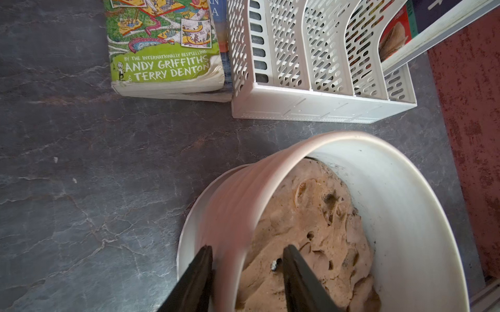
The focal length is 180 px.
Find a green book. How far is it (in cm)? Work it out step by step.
Position in the image: (165, 61)
Opposite edges: (109, 51), (217, 41)
Apparent size = √((217 - 109)² + (51 - 41)²) = 108 px
True size ≈ 12.8 cm
Depth = focal length · true size / apparent size = 180 · 12.8 / 108 = 21.3 cm
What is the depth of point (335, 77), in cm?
29.0
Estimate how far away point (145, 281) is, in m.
0.20
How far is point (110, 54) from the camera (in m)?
0.20
